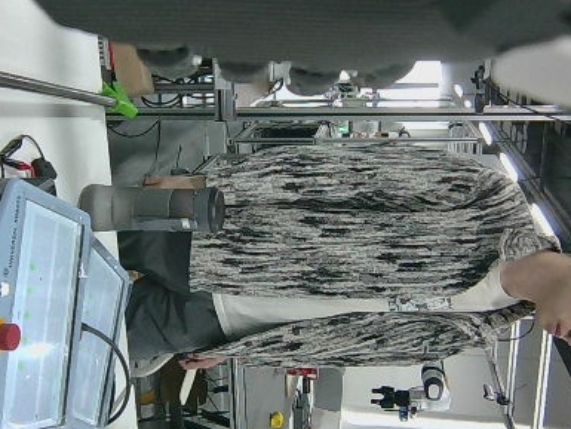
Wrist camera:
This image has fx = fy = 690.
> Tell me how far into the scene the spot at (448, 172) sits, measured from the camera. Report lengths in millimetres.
I'd say 1309 mm.
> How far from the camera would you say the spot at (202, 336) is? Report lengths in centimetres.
The depth is 140.1 cm.
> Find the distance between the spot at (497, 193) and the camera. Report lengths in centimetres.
128.3 cm or so.
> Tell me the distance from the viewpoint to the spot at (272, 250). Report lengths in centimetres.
The spot at (272, 250) sits about 129.1 cm away.
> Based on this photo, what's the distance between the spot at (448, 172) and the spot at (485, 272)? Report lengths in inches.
Somewhere around 7.8 in.
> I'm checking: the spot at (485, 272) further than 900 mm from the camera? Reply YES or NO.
YES
